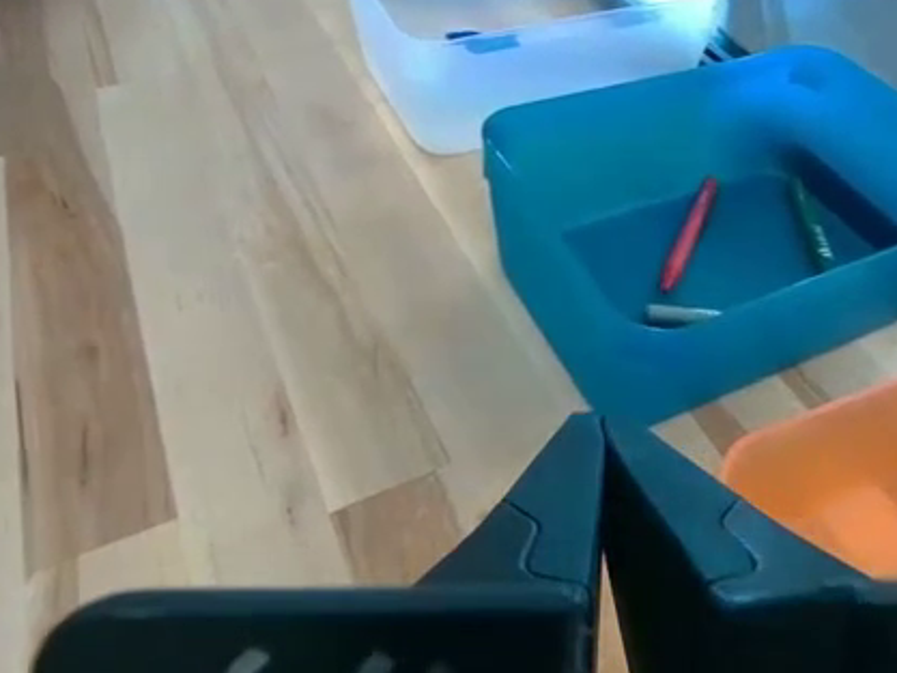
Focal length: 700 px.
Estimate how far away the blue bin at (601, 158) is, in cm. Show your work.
Physical span: about 13.6 cm
Edges: (696, 70), (816, 353)
Apparent span = sqrt((816 - 696)^2 + (353 - 70)^2) = 307 px
Distance from the camera = focal length * physical span / apparent span = 700 * 13.6 / 307 = 31.0 cm
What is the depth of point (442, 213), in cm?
33.3
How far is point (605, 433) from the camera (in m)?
0.096
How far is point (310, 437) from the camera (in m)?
0.249
